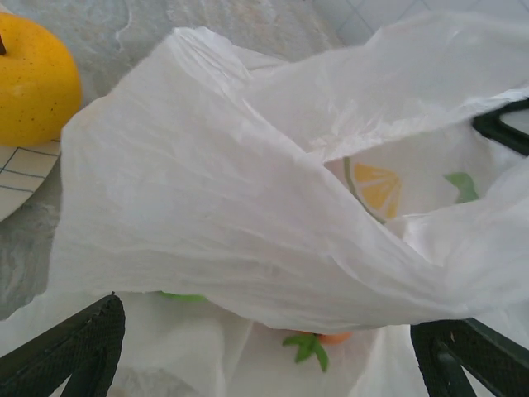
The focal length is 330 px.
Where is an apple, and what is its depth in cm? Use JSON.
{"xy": [41, 97], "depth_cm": 18.9}
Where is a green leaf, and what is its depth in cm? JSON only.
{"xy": [324, 363], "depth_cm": 27.8}
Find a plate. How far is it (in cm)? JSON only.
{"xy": [26, 165], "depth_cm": 22.2}
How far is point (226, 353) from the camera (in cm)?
24.1
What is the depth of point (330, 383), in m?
0.273
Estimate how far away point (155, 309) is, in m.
0.232
